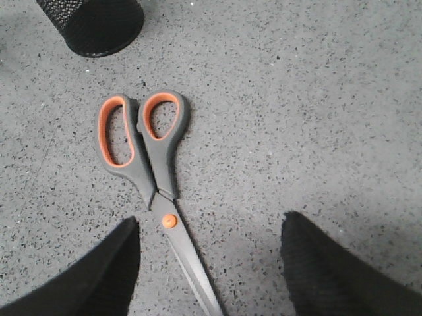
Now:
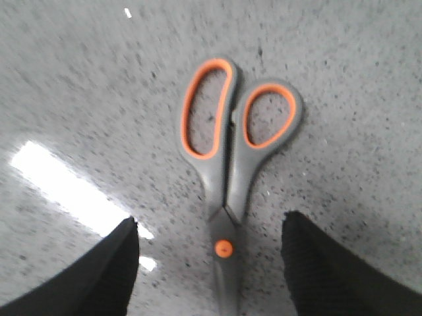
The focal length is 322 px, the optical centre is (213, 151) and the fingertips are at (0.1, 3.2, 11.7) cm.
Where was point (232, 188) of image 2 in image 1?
[157, 174]
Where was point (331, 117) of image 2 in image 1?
[211, 98]
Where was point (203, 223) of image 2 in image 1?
[149, 214]
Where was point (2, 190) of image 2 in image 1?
out of view
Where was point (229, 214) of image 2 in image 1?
[164, 195]
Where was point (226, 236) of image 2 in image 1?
[167, 211]
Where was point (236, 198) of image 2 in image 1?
[164, 181]
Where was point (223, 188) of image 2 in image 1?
[150, 178]
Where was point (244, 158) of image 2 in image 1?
[156, 149]
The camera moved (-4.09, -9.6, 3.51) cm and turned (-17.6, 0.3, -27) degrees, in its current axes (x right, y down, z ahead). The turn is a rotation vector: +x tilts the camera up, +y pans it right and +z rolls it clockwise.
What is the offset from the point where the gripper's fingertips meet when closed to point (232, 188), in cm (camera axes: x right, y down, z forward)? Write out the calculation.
In image 1: (157, 174)
Lens distortion: small
With the camera's turn undone = (157, 174) rotated by (17.6, -0.3, 27) degrees = (172, 47)
Disparity in y = 47 - 188 = -141 px
Pixels from centre = 47 - 151 = -104 px
Depth = (focal length · move down - pixels from centre · move ahead) / disparity = (322 · (-9.6) - (-104) · 3.51) / (-141) = (-3091.2 - (-365.04)) / (-141) = -2726.16 / (-141) = 19.3 cm
Right of the camera = (x - centre x) · depth / focal length = (232 - 213) · 19.3 / 322 = 1.1 cm
Down from the camera = (y - centre y) · depth / focal length = (188 - 151) · 19.3 / 322 = 2.2 cm
From the fingertips = (right, down, depth) - fingertips = (1.1, 2.2, 19.3) - (0.1, 3.2, 11.7) = (1.0, -1.0, 7.6) cm
Between the fingers? no
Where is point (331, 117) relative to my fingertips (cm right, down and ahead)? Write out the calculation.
In image 1: (211, 98)
Lens distortion: small
With the camera's turn undone = (211, 98) rotated by (17.6, -0.3, 27) degrees = (261, -3)
Disparity in y = -3 - 117 = -120 px
Pixels from centre = -3 - 151 = -154 px
Depth = (focal length · move down - pixels from centre · move ahead) / disparity = (322 · (-9.6) - (-154) · 3.51) / (-120) = (-3091.2 - (-540.54)) / (-120) = -2550.66 / (-120) = 21.3 cm
Right of the camera = (x - centre x) · depth / focal length = (331 - 213) · 21.3 / 322 = 7.8 cm
Down from the camera = (y - centre y) · depth / focal length = (117 - 151) · 21.3 / 322 = -2.2 cm
From the fingertips = (right, down, depth) - fingertips = (7.8, -2.2, 21.3) - (0.1, 3.2, 11.7) = (7.7, -5.4, 9.6) cm
Between the fingers? no
